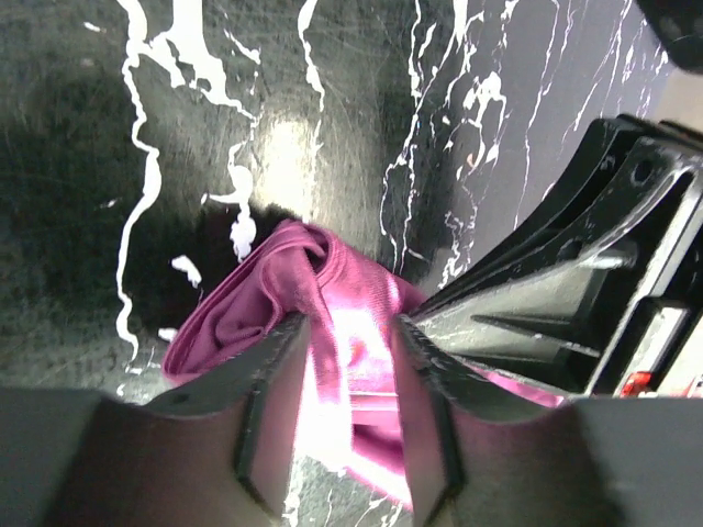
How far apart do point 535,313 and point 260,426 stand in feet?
0.416

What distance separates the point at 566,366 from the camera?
0.588 feet

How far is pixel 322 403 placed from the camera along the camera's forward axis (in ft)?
0.450

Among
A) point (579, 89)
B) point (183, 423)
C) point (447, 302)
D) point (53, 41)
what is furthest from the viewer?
point (579, 89)

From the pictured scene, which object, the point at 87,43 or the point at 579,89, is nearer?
the point at 87,43

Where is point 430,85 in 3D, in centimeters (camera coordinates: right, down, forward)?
(2.9, -6.8, 15.9)

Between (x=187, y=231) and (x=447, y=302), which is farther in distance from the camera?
(x=447, y=302)

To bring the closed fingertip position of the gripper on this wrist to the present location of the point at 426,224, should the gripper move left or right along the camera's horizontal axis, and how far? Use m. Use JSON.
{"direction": "right", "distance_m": 0.034}

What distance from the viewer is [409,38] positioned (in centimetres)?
14.5

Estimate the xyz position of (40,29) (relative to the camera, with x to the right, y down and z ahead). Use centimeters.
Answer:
(-6.3, -4.8, 8.6)

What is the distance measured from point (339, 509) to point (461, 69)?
0.229 m

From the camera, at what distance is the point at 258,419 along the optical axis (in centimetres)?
8.1

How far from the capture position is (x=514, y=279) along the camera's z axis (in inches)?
6.31

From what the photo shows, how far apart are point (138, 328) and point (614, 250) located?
0.504ft

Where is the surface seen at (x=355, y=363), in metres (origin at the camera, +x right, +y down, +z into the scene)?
(0.001, 0.037, 0.167)

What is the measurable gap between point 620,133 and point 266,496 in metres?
0.161

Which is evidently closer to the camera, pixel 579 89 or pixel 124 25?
pixel 124 25

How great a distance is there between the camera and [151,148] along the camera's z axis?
107 millimetres

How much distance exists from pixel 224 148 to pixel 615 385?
0.160 meters

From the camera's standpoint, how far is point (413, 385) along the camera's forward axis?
0.096 metres

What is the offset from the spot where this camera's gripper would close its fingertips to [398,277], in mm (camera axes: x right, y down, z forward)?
(22, -15, 39)

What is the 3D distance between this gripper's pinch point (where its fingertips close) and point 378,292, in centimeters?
1.7

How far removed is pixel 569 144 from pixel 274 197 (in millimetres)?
192

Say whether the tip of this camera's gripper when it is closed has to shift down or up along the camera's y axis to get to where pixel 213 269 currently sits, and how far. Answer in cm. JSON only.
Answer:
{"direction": "up", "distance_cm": 1.9}

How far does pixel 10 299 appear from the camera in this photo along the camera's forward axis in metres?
0.100

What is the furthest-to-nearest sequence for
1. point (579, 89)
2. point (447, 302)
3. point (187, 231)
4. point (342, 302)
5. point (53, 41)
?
point (579, 89)
point (447, 302)
point (342, 302)
point (187, 231)
point (53, 41)

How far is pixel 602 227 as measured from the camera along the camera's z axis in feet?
0.463
